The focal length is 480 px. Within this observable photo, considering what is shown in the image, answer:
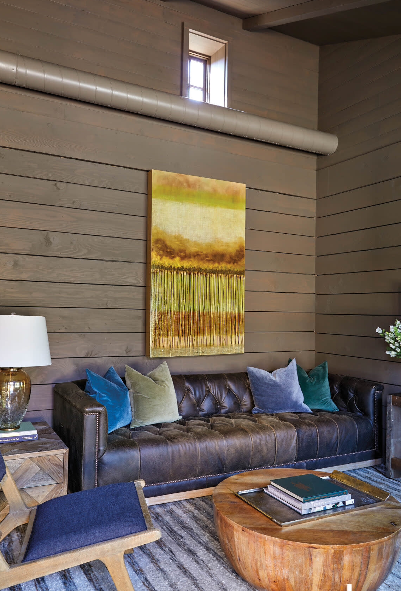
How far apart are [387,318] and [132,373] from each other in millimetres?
2304

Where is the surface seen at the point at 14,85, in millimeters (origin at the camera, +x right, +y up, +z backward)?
(-1358, 1535, -3482)

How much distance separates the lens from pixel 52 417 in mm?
3677

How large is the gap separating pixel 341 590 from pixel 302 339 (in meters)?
3.07

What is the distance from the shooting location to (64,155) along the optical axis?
12.3ft

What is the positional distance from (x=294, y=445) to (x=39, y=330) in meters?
2.01

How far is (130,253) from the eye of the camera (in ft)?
13.2

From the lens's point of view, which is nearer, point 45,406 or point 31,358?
point 31,358

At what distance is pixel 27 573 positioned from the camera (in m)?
1.77

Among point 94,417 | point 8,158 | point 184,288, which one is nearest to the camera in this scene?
point 94,417

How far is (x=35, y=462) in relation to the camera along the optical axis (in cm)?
277

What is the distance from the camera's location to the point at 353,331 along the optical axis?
15.2 feet

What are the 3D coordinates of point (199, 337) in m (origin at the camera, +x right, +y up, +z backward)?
(-0.01, -0.37, -4.28)

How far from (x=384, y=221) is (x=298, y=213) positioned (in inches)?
36.0

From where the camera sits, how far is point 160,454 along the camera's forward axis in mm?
3127

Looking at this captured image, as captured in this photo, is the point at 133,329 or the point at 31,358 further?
the point at 133,329

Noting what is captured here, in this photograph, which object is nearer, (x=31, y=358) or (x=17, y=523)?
(x=17, y=523)

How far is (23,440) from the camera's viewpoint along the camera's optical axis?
2.96 meters

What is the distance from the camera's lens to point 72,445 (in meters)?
3.10

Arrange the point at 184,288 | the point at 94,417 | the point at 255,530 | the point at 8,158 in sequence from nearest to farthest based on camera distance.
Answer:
the point at 255,530
the point at 94,417
the point at 8,158
the point at 184,288

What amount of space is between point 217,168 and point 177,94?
2.43 ft

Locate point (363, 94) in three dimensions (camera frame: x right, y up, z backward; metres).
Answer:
(1.56, 1.93, -4.58)

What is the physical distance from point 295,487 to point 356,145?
3.48 metres
